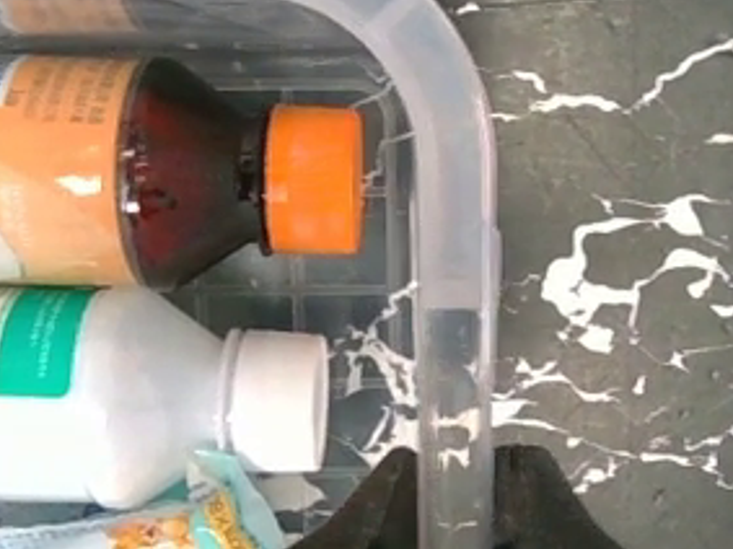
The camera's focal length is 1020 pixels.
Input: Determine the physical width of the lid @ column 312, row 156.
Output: 1.8 cm
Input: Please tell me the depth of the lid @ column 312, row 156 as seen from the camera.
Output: 18.8 cm
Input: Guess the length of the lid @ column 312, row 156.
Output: 2.7 cm
